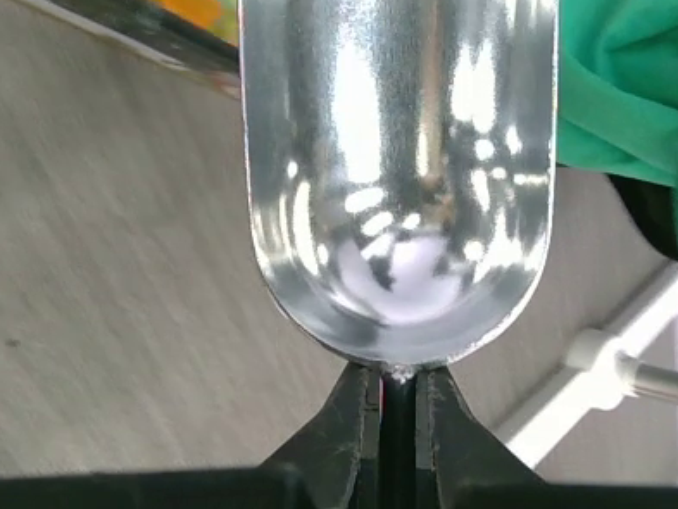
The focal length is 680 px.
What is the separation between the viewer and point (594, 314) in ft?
1.631

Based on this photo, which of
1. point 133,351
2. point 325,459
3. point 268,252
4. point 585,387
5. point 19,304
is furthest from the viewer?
point 585,387

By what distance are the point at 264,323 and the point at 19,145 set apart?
115 mm

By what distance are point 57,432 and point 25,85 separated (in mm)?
113

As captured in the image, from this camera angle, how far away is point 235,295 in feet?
0.909

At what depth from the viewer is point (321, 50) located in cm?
12.5

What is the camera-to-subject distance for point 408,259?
0.130 meters

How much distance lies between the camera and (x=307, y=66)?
126mm

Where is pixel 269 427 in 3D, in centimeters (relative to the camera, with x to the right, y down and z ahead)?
(-3.0, 7.6, 29.8)

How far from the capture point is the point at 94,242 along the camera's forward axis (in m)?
0.236

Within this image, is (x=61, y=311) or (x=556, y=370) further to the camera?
(x=556, y=370)

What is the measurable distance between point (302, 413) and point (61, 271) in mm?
128

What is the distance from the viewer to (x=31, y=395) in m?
0.230

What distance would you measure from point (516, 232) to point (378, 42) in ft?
0.142

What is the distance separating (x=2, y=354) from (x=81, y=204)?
0.053 metres

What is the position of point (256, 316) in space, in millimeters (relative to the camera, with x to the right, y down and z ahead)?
(-34, 26, 285)

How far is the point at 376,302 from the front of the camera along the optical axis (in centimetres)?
13.2

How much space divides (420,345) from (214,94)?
0.162 meters

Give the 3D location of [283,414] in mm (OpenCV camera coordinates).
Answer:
(-24, 72, 303)

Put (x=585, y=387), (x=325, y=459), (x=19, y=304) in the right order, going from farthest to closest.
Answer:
(x=585, y=387)
(x=19, y=304)
(x=325, y=459)

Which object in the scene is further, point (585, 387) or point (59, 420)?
point (585, 387)

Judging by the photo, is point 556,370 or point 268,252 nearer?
point 268,252

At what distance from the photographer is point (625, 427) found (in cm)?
57.8
